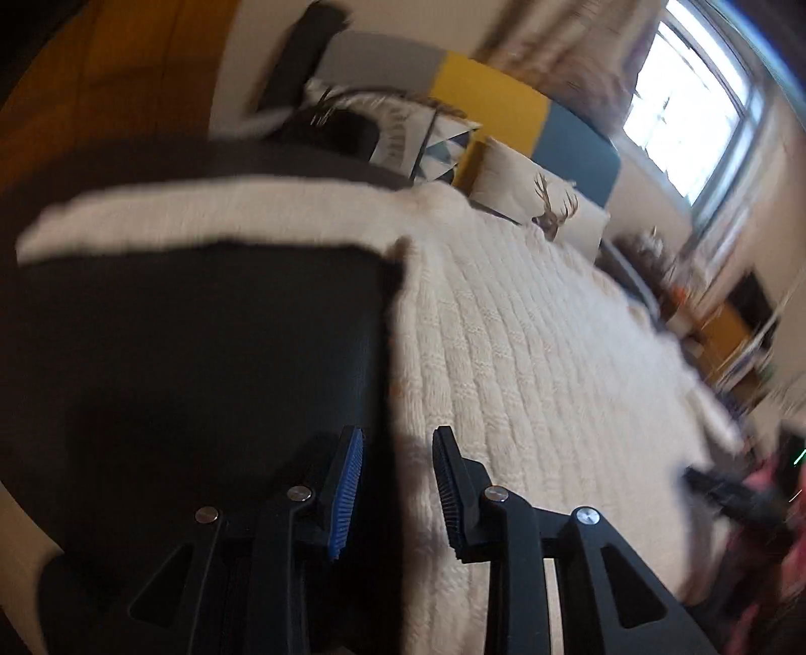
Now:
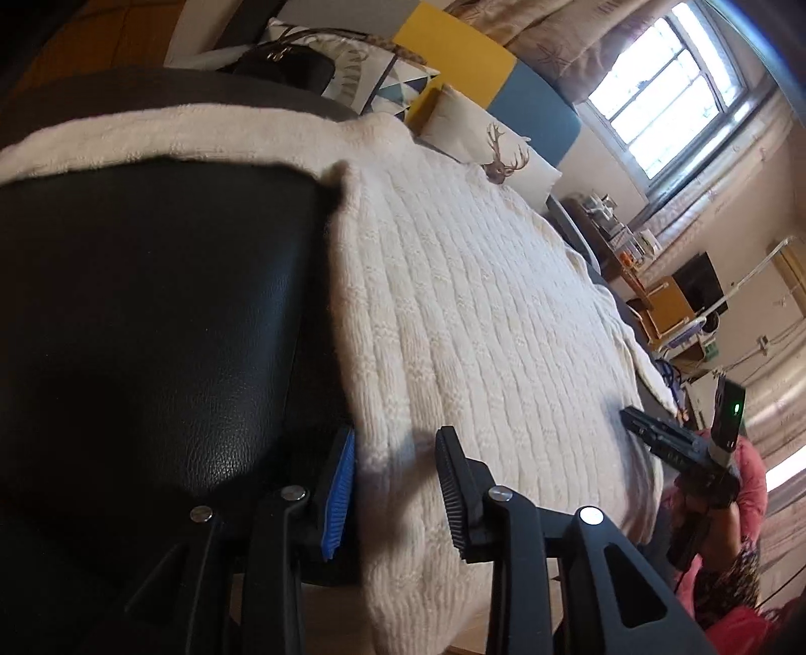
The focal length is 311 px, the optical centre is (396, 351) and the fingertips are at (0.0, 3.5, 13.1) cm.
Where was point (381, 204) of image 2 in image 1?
[441, 282]
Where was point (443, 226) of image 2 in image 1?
[504, 298]
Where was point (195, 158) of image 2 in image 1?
[260, 243]
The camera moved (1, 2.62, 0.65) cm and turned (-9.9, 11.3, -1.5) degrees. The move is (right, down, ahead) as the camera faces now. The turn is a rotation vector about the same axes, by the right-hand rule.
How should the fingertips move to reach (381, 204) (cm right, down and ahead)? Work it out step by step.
Same point in image 1: (441, 282)
Lens distortion: too large to triangulate
Depth ≈ 20.9 cm
Right of the camera ≈ -1.1 cm
Down from the camera ≈ -10.8 cm
Offset = (right, down, depth) - fingertips = (-1.1, -10.8, 20.9) - (0.0, 3.5, 13.1) = (-1.1, -14.3, 7.8) cm
Is that point where the fingertips would close? no
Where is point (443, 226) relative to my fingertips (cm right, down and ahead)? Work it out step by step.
Same point in image 1: (504, 298)
Lens distortion: too large to triangulate
Depth ≈ 24.3 cm
Right of the camera ≈ 3.9 cm
Down from the camera ≈ -10.5 cm
Offset = (right, down, depth) - fingertips = (3.9, -10.5, 24.3) - (0.0, 3.5, 13.1) = (3.9, -14.0, 11.2) cm
Is that point where the fingertips would close? no
